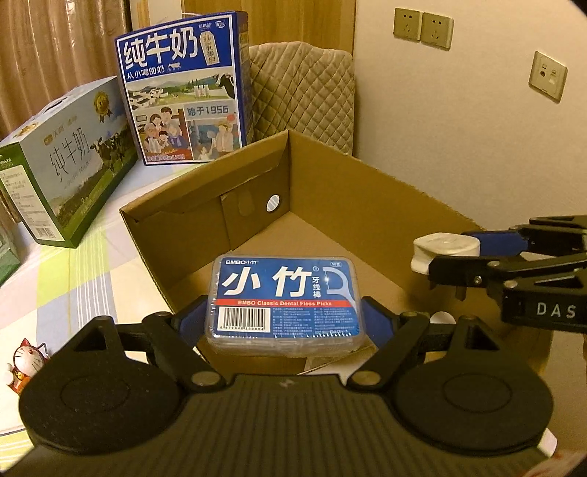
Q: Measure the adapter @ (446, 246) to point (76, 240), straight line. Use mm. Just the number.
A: 490
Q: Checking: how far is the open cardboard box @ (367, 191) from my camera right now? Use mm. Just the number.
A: 274
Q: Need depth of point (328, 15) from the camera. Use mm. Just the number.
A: 563
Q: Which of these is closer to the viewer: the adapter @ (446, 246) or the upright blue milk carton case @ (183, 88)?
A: adapter
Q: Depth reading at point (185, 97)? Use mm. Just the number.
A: 408
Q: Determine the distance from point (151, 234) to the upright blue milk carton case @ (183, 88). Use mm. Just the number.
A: 292
